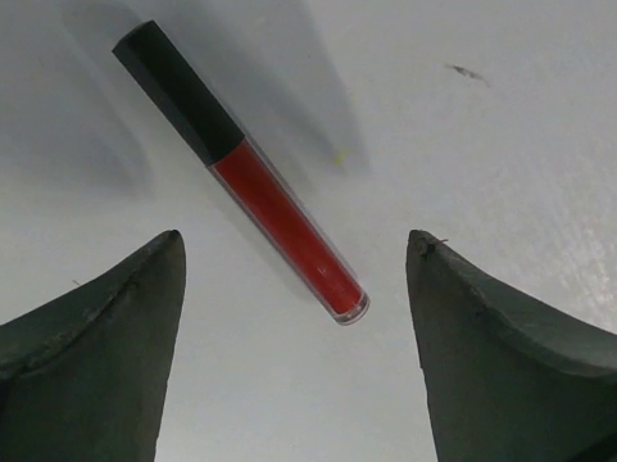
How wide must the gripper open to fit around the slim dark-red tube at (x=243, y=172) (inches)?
I'd put it at 0.5 in.
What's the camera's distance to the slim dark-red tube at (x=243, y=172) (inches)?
Close to 6.0 in.
